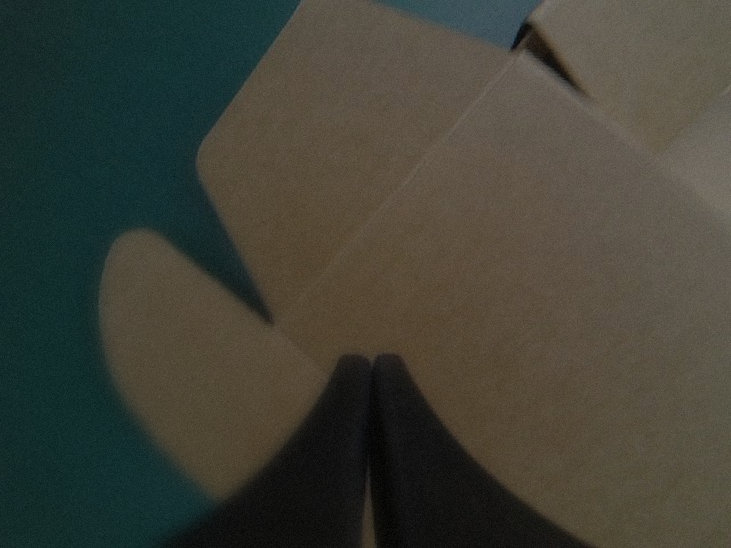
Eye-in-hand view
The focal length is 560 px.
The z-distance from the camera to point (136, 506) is 31.5 centimeters.
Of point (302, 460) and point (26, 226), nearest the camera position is point (302, 460).
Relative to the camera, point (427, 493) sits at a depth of 7.1 centimeters.
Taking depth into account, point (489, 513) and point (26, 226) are 34.4 centimeters apart.
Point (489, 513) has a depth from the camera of 6.6 centimeters.
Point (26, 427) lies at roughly 32.2 centimeters from the camera.
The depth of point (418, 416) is 9.2 centimeters.
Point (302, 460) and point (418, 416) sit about 2.2 centimeters from each other.
